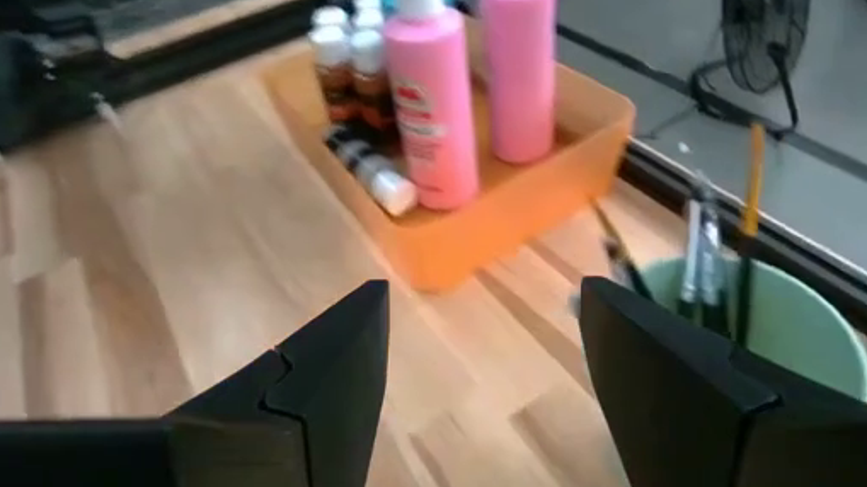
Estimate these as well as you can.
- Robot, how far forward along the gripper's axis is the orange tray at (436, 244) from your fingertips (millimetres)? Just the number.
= 194
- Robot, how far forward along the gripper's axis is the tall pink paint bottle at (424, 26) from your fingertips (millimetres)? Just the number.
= 236
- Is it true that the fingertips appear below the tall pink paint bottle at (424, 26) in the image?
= yes
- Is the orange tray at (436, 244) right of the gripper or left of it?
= left
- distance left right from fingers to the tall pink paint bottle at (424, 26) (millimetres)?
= 21 to the left
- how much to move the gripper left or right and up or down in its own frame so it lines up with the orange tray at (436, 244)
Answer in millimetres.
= 14 to the left; 79 down
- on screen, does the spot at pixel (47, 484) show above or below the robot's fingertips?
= below
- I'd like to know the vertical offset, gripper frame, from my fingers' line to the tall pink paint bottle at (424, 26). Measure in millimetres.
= 39 up
